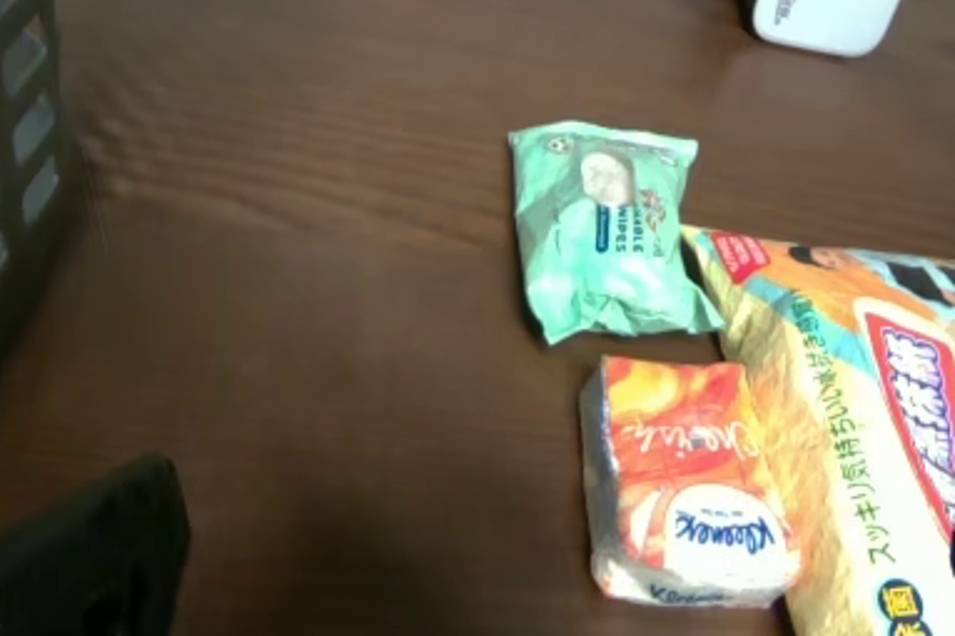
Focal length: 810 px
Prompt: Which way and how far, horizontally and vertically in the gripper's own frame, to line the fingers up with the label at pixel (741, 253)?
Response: 6.8 cm right / 7.8 cm down

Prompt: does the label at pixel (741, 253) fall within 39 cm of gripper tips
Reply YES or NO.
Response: YES

